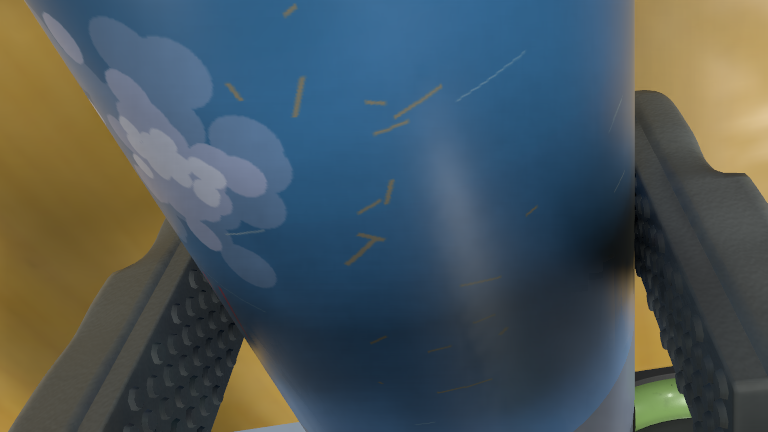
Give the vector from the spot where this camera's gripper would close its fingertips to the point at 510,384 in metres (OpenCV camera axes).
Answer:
(0.009, 0.033, -0.045)

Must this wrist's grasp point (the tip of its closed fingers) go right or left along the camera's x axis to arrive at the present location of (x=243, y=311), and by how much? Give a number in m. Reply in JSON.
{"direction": "left", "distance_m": 0.027}

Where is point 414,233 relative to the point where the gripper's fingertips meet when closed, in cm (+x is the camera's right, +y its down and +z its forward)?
(-0.5, 1.2, -6.9)

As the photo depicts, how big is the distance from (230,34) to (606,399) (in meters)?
0.09

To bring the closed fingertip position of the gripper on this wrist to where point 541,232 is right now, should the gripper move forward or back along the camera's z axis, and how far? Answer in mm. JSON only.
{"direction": "back", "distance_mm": 62}

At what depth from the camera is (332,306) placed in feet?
0.28

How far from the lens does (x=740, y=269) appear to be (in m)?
0.08

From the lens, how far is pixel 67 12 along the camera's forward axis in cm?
6.5

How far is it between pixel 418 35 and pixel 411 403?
2.23 inches

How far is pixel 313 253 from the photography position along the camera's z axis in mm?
79

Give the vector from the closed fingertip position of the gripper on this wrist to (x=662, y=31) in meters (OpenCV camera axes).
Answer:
(0.049, -0.028, 0.005)

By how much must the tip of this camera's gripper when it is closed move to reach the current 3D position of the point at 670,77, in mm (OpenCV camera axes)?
(53, -20, 13)

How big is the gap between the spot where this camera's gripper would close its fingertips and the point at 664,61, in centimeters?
5.7

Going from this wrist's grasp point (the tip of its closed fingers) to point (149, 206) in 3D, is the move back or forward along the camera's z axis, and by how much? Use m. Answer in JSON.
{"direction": "forward", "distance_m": 0.044}

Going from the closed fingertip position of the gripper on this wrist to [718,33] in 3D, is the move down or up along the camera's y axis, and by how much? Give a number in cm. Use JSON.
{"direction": "up", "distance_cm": 2.8}

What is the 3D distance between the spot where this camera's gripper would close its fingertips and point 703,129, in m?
0.07

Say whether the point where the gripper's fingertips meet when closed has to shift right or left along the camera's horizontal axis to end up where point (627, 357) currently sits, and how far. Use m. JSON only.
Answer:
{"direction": "right", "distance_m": 0.033}

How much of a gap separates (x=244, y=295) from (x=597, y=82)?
0.161ft

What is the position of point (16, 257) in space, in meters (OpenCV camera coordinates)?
(-0.103, 0.012, 0.206)

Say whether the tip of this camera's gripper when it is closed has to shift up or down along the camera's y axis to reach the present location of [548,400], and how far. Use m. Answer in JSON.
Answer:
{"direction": "down", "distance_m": 0.037}
